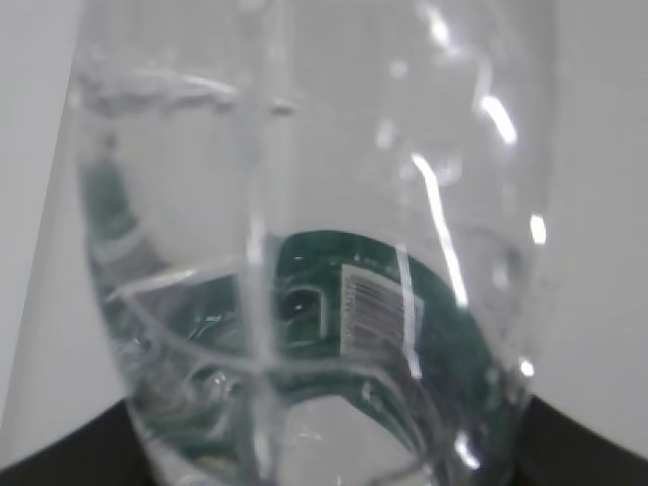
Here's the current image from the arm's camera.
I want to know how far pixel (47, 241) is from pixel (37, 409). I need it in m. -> 0.132 m
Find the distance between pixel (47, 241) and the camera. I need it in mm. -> 415 mm
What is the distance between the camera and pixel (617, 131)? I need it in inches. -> 13.9 in
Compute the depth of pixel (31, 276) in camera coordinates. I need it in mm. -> 402 mm
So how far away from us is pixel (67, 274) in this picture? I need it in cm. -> 41.1 cm
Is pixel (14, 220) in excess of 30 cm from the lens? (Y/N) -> Y
